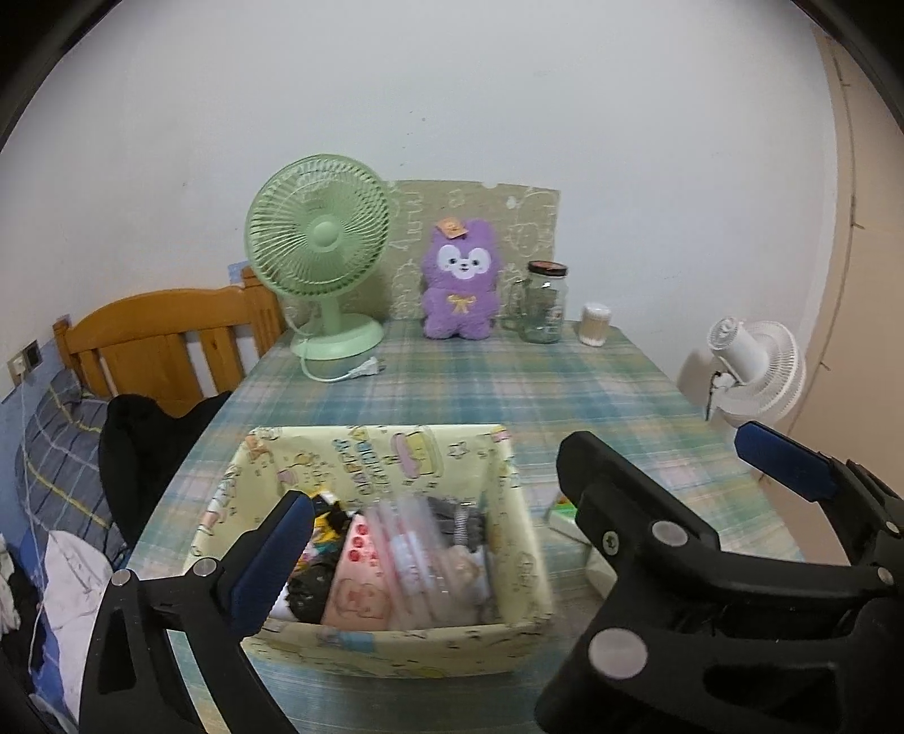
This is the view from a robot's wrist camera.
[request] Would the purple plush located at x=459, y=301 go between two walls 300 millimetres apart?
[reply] yes
